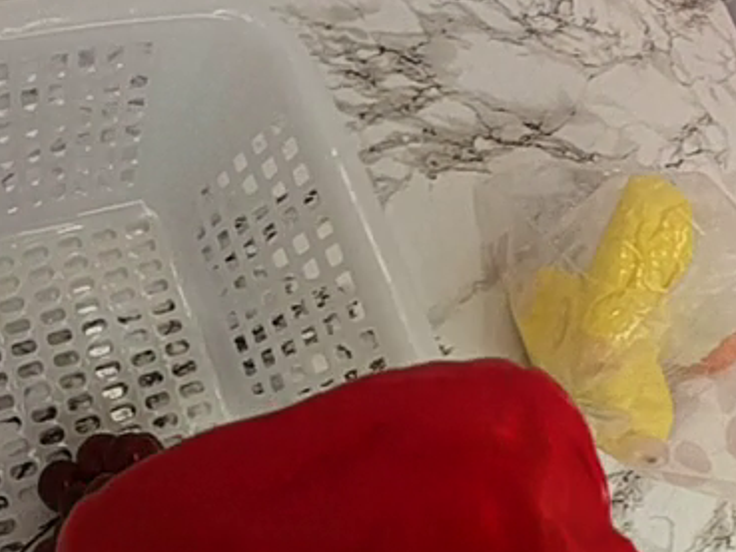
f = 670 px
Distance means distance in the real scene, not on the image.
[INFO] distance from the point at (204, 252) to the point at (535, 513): 224 mm
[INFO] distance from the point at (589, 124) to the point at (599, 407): 244 mm
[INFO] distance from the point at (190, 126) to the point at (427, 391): 189 mm
